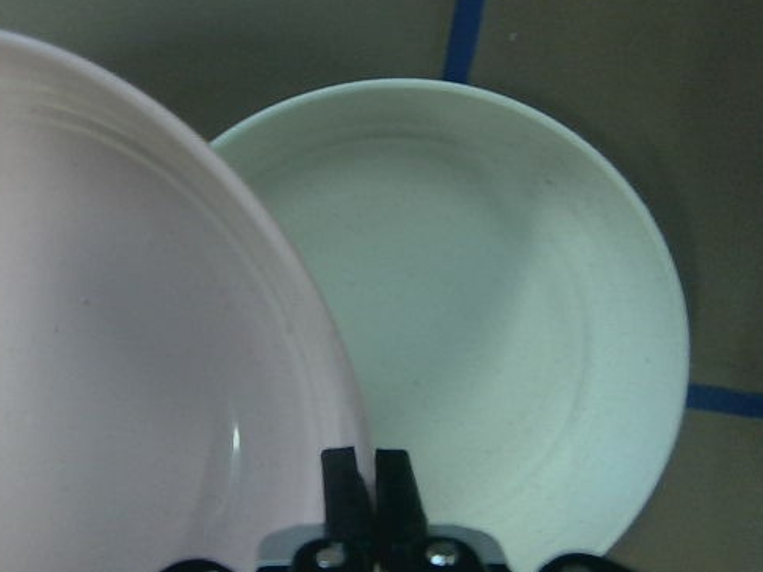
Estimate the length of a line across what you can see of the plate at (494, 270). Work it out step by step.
Actual size: about 17.5 cm
Edges: (378, 82), (623, 532)
Size in the image = sqrt((623 - 378)^2 + (532 - 82)^2) = 512 px
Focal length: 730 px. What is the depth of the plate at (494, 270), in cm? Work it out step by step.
Distance = focal length * actual size / size in the image = 730 * 17.5 / 512 = 25.0 cm
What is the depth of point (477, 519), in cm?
27.4
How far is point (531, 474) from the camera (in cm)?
26.9
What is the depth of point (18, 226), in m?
0.18
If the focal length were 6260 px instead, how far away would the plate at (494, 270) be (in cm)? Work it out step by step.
Distance = focal length * actual size / size in the image = 6260 * 17.5 / 512 = 214.0 cm
